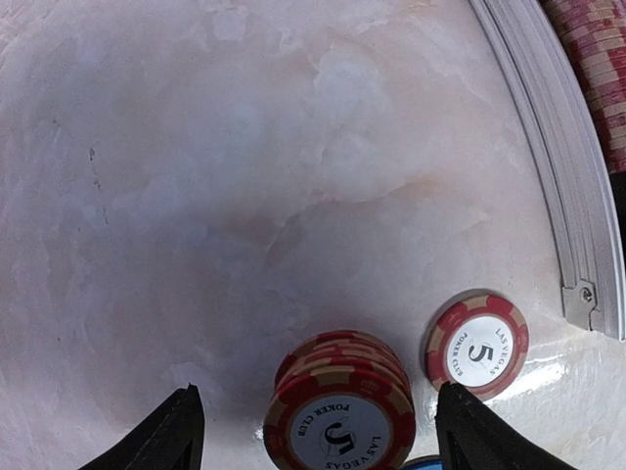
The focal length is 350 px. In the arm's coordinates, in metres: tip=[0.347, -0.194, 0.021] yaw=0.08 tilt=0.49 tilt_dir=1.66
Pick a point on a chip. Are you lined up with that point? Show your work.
Chip: pixel (476, 348)
Going straight down, the gripper lands at: (318, 406)
Error right in the picture ~ 0.054 m
Error up in the picture ~ 0.011 m
Picture right, in the arm's axes = (cos(yaw), sin(yaw)) = (cos(0.08), sin(0.08)) = (0.997, 0.080)
Picture up, in the arm's axes = (-sin(yaw), cos(yaw)) = (-0.080, 0.997)
Move = error right * picture right + error up * picture up = 0.054 * (0.997, 0.080) + 0.011 * (-0.080, 0.997) = (0.053, 0.015) m
Target = tip + move = (0.347, -0.194) + (0.053, 0.015) = (0.400, -0.179) m
Distance to move = sqrt(0.053**2 + 0.015**2) = 0.055 m
Lined up (within 0.02 m)? 0.055 >= 0.02, so no
